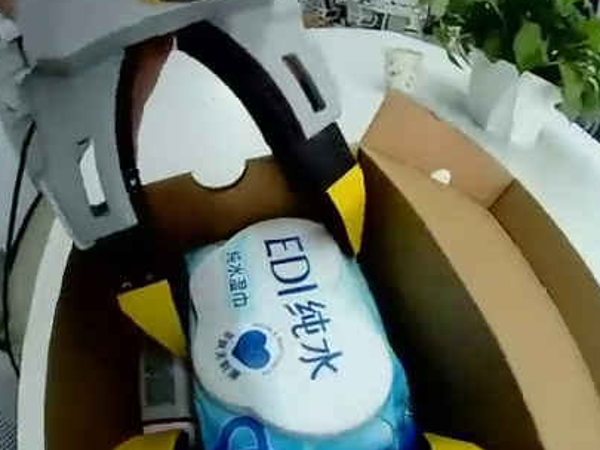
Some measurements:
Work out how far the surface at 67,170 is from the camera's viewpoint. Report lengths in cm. approximately 7.7 centimetres
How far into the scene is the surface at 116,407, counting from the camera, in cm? approximately 10.8 centimetres
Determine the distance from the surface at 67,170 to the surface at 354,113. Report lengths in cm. approximately 40.1 centimetres
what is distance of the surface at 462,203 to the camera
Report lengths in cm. approximately 19.5 centimetres
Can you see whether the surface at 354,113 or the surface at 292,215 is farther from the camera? the surface at 354,113
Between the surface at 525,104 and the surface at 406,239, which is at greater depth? the surface at 525,104
